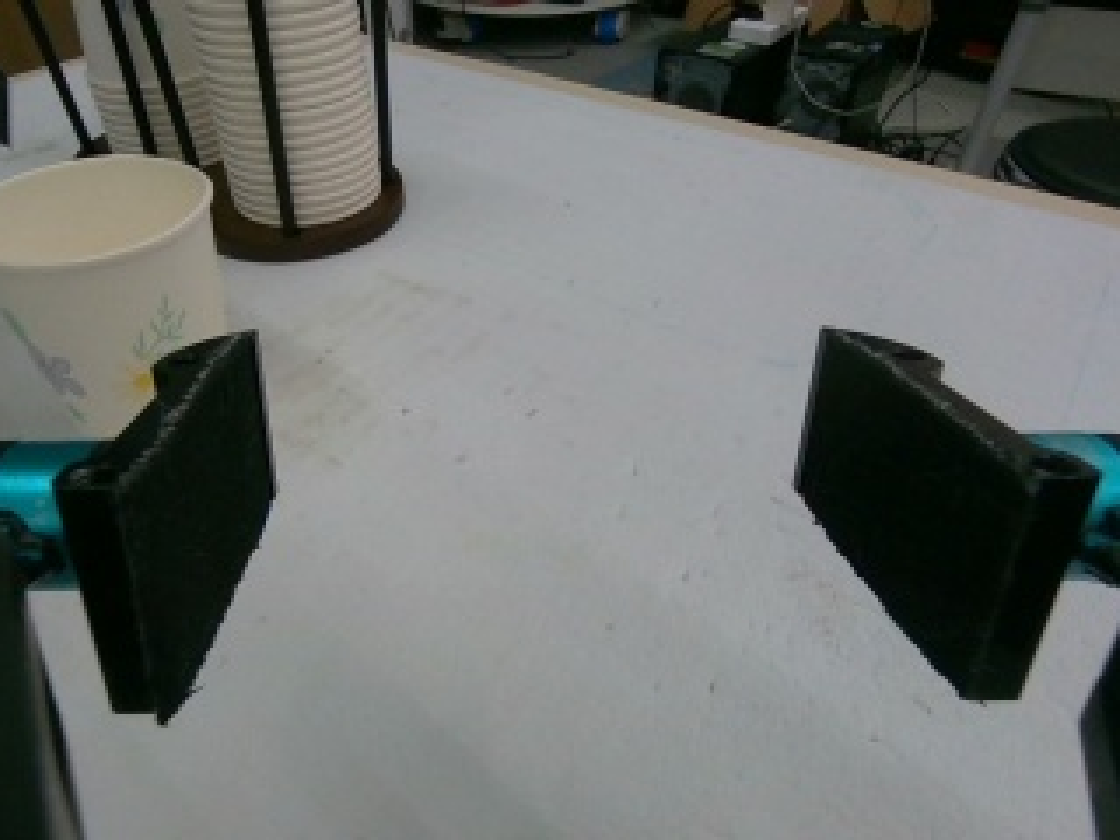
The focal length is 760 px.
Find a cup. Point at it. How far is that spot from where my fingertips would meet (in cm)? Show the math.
Where the fingertips would meet: at (535, 463), depth ≈ 11.2 cm
Cup: at (92, 278), depth ≈ 19.7 cm
Forward = object depth - fingertip depth = 19.7 - 11.2 = 8.5 cm
Right of the fingertips ≈ -10.8 cm
Down from the fingertips ≈ -4.3 cm
Distance = sqrt(forward^2 + right^2 + down^2) = sqrt(8.5^2 + (-10.8)^2 + (-4.3)^2) = 14.4 cm
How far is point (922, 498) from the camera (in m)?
0.08
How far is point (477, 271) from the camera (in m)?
0.34
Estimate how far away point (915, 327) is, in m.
0.30
